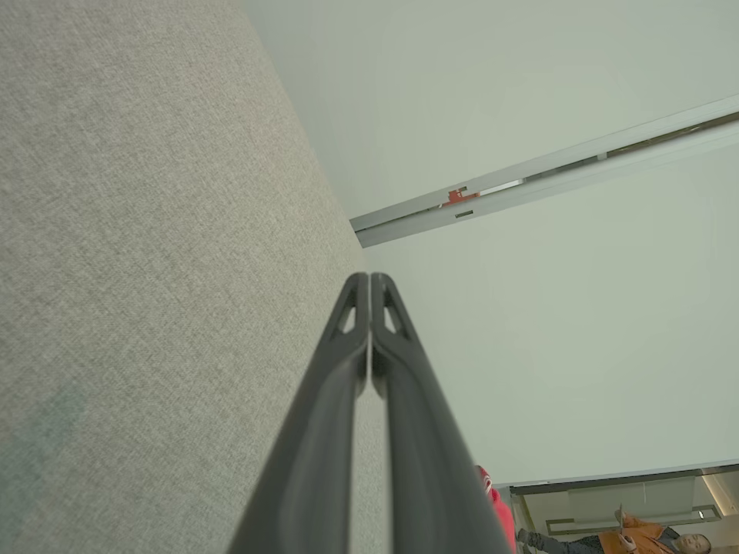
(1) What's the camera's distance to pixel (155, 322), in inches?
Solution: I'd estimate 6.7 inches.
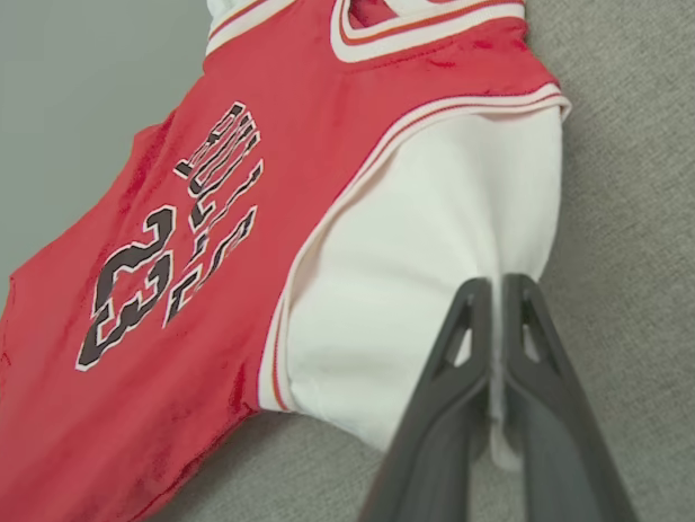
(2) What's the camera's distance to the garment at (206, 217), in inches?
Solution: I'd estimate 12.4 inches.
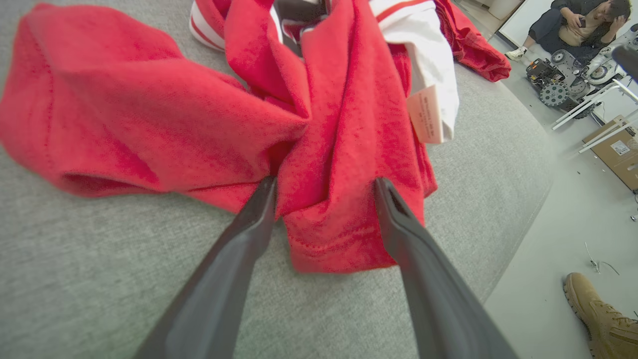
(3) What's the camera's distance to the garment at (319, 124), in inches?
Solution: I'd estimate 3.9 inches.
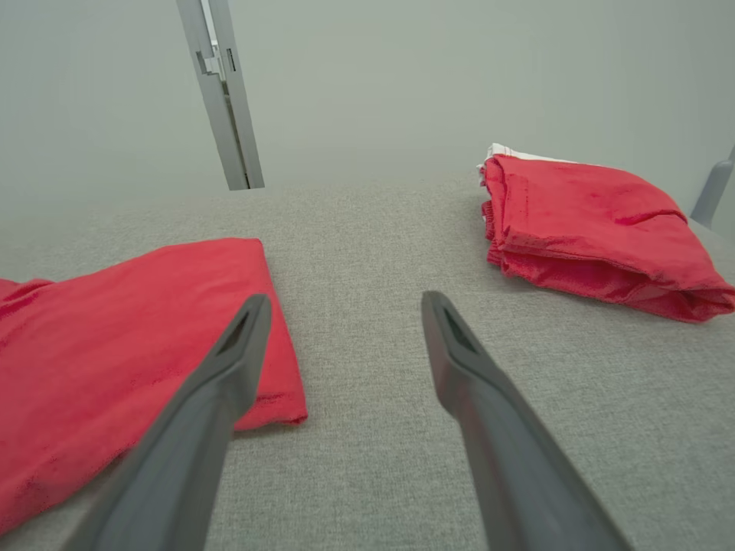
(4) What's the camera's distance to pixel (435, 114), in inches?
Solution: I'd estimate 28.3 inches.
